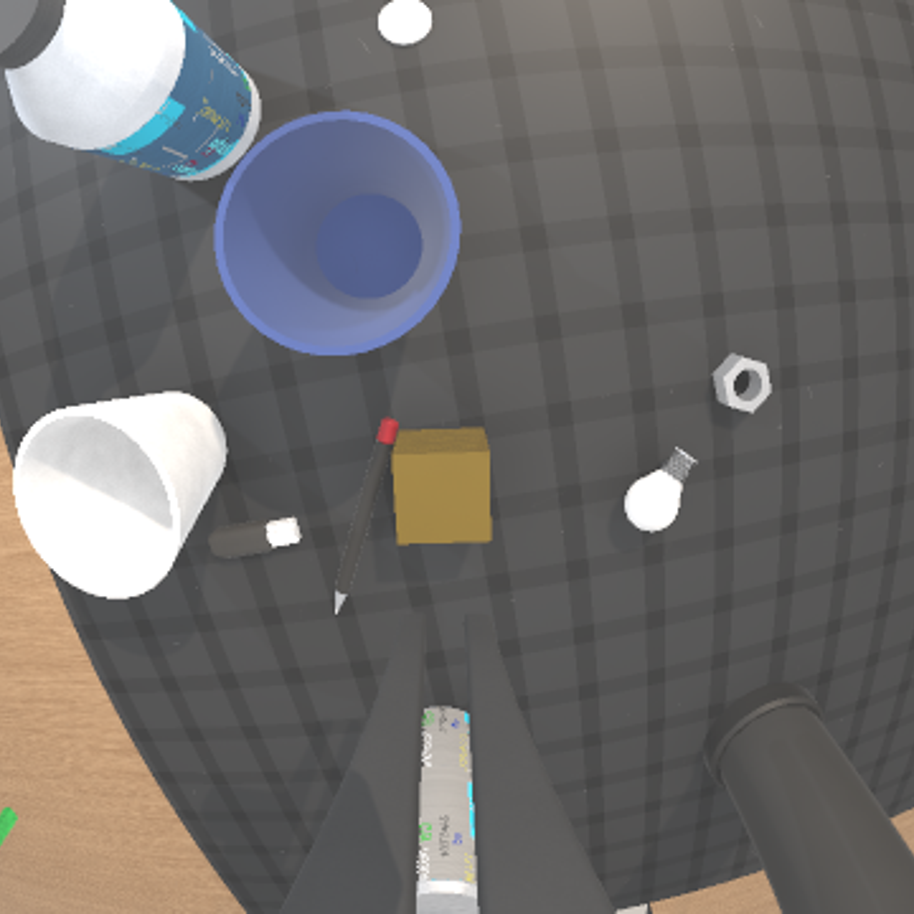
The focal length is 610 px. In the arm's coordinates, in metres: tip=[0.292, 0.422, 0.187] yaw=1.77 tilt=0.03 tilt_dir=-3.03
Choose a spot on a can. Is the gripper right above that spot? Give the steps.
Can: pixel (445, 816)
Where the gripper would land: (444, 472)
Error right in the picture: about -0.001 m
Error up in the picture: about -0.160 m
Picture right, in the arm's axes = (cos(yaw), sin(yaw)) = (cos(1.77), sin(1.77)) = (-0.198, 0.980)
Picture up, in the arm's axes = (-sin(yaw), cos(yaw)) = (-0.980, -0.198)
Move = error right * picture right + error up * picture up = -0.001 * (-0.198, 0.980) + (-0.160) * (-0.980, -0.198) = (0.157, 0.031) m
New position = tip + move = (0.292, 0.422) + (0.157, 0.031) = (0.449, 0.453) m
Distance to move = sqrt(0.157^2 + 0.031^2) = 0.160 m
Lined up (within 0.02 m)? 0.160 >= 0.02, so no
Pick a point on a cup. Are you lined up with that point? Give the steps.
Cup: pixel (336, 232)
Where the gripper would land: (444, 472)
Error right in the picture: about -0.050 m
Error up in the picture: about 0.104 m
Picture right, in the arm's axes = (cos(yaw), sin(yaw)) = (cos(1.77), sin(1.77)) = (-0.198, 0.980)
Picture up, in the arm's axes = (-sin(yaw), cos(yaw)) = (-0.980, -0.198)
Move = error right * picture right + error up * picture up = -0.050 * (-0.198, 0.980) + 0.104 * (-0.980, -0.198) = (-0.092, -0.070) m
New position = tip + move = (0.292, 0.422) + (-0.092, -0.070) = (0.200, 0.352) m
Distance to move = sqrt((-0.092)^2 + (-0.070)^2) = 0.116 m
Lined up (within 0.02 m)? 0.116 >= 0.02, so no
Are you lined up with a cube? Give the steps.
Cube: pixel (443, 486)
Where the gripper would land: (444, 472)
Error right in the picture: about -0.001 m
Error up in the picture: about -0.006 m
Picture right, in the arm's axes = (cos(yaw), sin(yaw)) = (cos(1.77), sin(1.77)) = (-0.198, 0.980)
Picture up, in the arm's axes = (-sin(yaw), cos(yaw)) = (-0.980, -0.198)
Move = error right * picture right + error up * picture up = -0.001 * (-0.198, 0.980) + (-0.006) * (-0.980, -0.198) = (0.006, 0.000) m
New position = tip + move = (0.292, 0.422) + (0.006, 0.000) = (0.298, 0.422) m
Distance to move = sqrt(0.006^2 + 0.000^2) = 0.006 m
Lined up (within 0.02 m)? 0.006 < 0.02, so yes
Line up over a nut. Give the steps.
Nut: pixel (750, 392)
Where the gripper would land: (444, 472)
Error right in the picture: about 0.157 m
Error up in the picture: about 0.031 m
Picture right, in the arm's axes = (cos(yaw), sin(yaw)) = (cos(1.77), sin(1.77)) = (-0.198, 0.980)
Picture up, in the arm's axes = (-sin(yaw), cos(yaw)) = (-0.980, -0.198)
Move = error right * picture right + error up * picture up = 0.157 * (-0.198, 0.980) + 0.031 * (-0.980, -0.198) = (-0.061, 0.148) m
New position = tip + move = (0.292, 0.422) + (-0.061, 0.148) = (0.231, 0.570) m
Distance to move = sqrt((-0.061)^2 + 0.148^2) = 0.160 m
Already lined up (within 0.02 m)? 0.160 >= 0.02, so no
